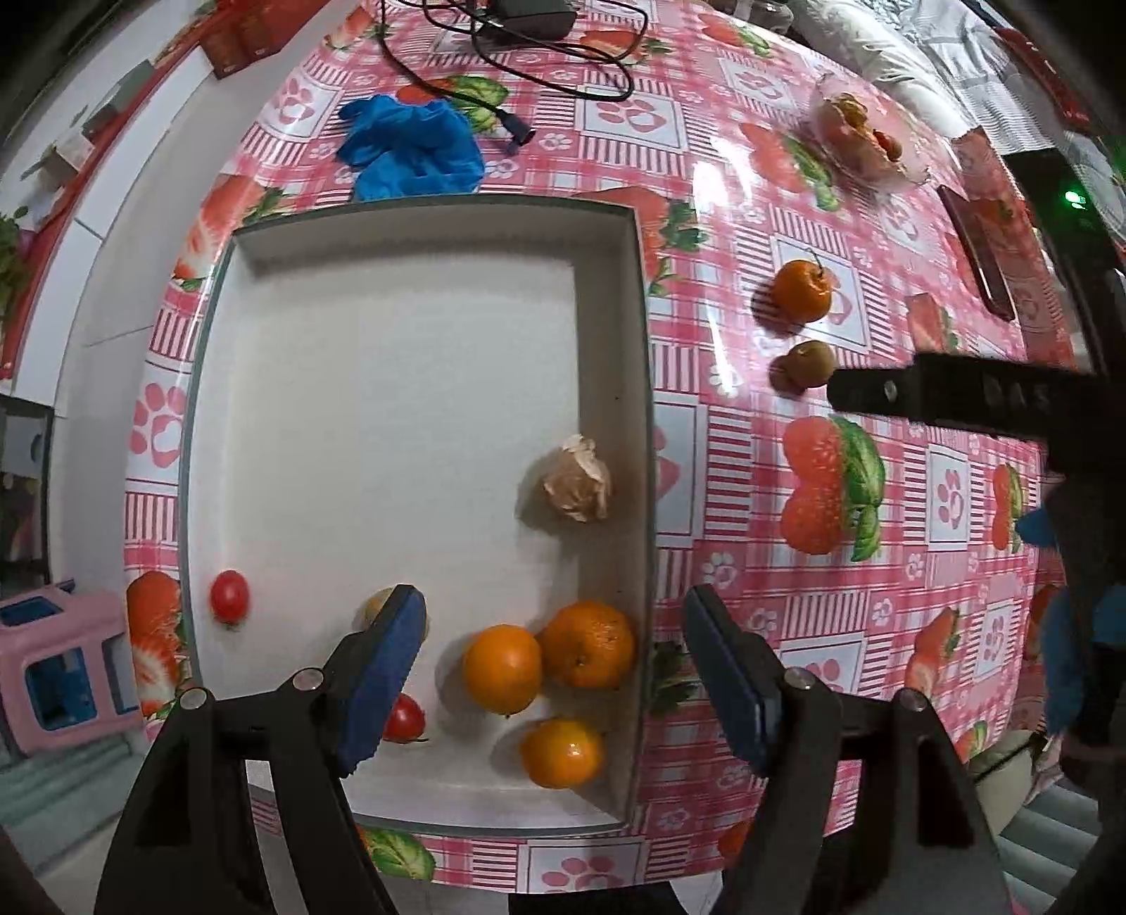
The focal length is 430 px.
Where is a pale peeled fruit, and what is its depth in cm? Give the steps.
Position in the image: (578, 488)
Edges: (561, 448), (594, 520)
Size in the image = sqrt((594 - 561)^2 + (520 - 448)^2) = 79 px
Real size: about 3.2 cm
Distance = focal length * real size / size in the image = 430 * 3.2 / 79 = 17.4 cm
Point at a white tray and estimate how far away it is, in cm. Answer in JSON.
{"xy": [437, 233], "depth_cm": 18.4}
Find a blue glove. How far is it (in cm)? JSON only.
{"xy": [412, 147], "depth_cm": 18.4}
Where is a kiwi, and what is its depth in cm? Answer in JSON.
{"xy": [806, 364], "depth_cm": 18.8}
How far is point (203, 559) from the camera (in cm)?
15.6
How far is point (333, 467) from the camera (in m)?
0.18
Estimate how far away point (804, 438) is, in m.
0.20
